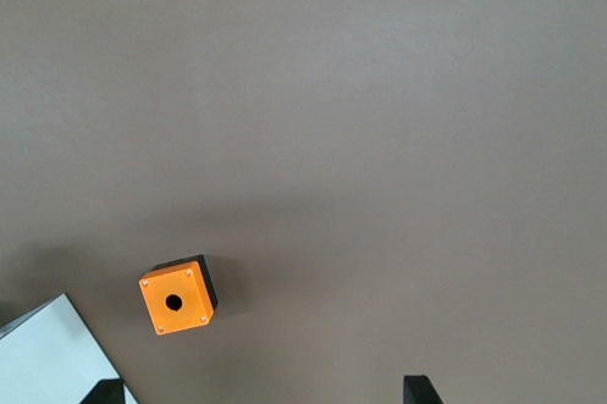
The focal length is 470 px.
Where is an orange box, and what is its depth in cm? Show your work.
Position in the image: (177, 289)
Opposite edges: (146, 305), (213, 286)
Size in pixels = √((213 − 146)² + (305 − 286)²) = 70 px
Physical size ≈ 8.9 cm
Depth = focal length × physical size / size in pixels = 470 × 8.9 / 70 = 59.8 cm
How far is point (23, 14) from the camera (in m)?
0.593
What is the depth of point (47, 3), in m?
0.589
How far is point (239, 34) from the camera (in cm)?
58.5
